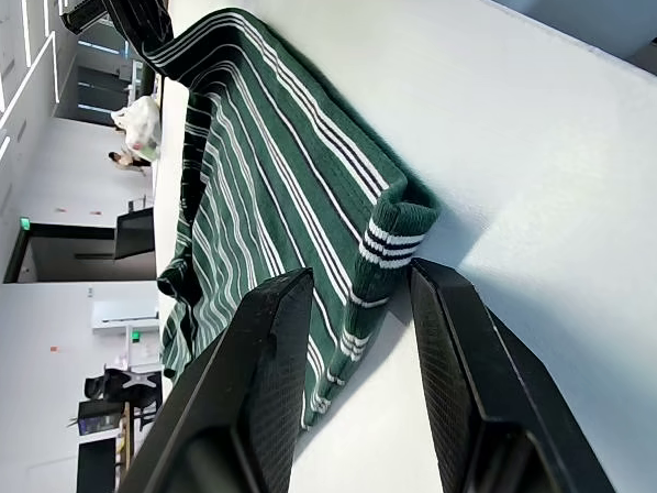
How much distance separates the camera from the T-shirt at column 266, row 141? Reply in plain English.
Looks like 7.6 inches.
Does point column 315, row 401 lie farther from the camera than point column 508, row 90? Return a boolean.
true
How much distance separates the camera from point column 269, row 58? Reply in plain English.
Its depth is about 7.6 inches.
